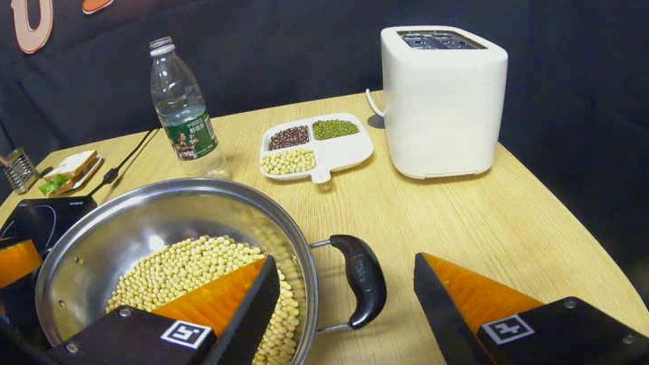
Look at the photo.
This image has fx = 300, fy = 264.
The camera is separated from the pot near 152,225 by 26.7 centimeters.
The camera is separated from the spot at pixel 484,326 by 7.5 centimeters.
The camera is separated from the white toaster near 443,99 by 24.9 centimeters.
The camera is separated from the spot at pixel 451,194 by 29.1 centimeters.
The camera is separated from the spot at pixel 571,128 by 49.8 centimeters.
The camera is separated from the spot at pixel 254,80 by 63.2 centimeters.
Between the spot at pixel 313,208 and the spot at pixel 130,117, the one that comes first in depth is the spot at pixel 313,208.
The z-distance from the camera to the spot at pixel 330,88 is 67.2 centimeters.
